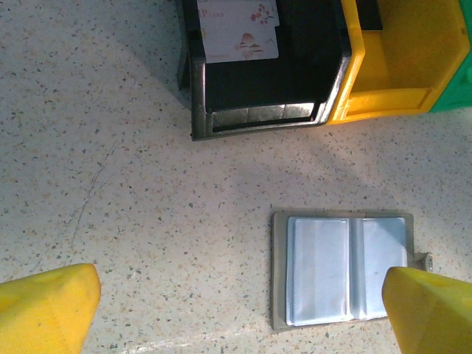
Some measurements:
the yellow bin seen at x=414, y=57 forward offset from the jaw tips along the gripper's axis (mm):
239
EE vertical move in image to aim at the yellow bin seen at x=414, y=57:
up
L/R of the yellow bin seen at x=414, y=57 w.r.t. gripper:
right
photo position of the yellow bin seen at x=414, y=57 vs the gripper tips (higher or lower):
higher
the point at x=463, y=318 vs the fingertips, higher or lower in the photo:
lower
